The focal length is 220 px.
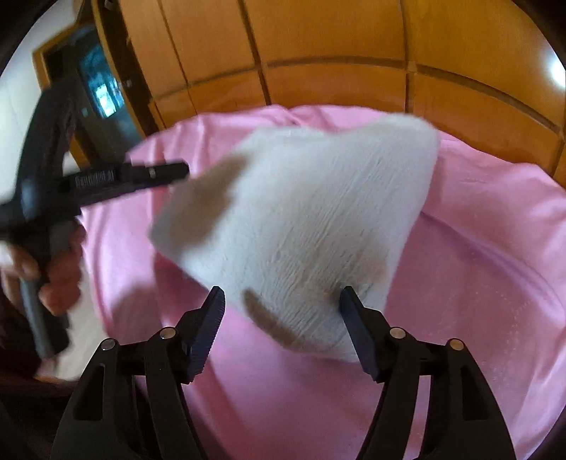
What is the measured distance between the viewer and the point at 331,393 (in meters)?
0.137

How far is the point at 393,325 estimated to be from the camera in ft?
0.518

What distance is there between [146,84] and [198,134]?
2.604 feet

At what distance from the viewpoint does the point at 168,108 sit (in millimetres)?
867

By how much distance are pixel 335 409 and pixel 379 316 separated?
10.9cm

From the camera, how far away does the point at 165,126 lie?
1018 mm

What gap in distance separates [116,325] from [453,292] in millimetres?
393

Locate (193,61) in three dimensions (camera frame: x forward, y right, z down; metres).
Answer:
(0.565, -0.335, -0.651)

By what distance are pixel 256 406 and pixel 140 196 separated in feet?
1.437

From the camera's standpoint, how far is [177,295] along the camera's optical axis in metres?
0.218

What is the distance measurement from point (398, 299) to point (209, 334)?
0.160 meters

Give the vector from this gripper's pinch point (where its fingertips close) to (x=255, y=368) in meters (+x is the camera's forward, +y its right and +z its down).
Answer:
(0.034, -0.026, 0.077)

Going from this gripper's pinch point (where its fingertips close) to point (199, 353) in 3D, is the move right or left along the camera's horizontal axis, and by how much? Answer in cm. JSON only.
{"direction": "left", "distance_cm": 3.4}

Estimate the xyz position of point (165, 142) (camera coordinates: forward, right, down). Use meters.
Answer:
(0.581, -0.381, -0.302)

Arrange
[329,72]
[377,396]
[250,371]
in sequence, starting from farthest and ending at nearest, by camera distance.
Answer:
[329,72], [250,371], [377,396]

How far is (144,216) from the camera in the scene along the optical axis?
0.338 meters

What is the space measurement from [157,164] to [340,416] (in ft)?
0.862

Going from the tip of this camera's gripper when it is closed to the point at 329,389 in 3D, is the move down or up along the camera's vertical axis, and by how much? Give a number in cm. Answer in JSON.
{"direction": "down", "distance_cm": 8.4}

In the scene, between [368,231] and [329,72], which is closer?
[368,231]

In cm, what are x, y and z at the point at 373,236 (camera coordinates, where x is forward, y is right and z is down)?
(13.5, 5.8, 0.0)

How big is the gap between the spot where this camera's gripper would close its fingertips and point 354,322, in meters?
0.049

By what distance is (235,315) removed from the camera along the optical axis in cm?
20.0

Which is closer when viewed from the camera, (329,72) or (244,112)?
(329,72)

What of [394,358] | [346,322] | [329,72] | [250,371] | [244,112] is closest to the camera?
[394,358]

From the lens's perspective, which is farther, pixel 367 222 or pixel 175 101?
pixel 175 101

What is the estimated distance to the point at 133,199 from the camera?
39.0 cm

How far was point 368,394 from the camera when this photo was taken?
0.421 ft
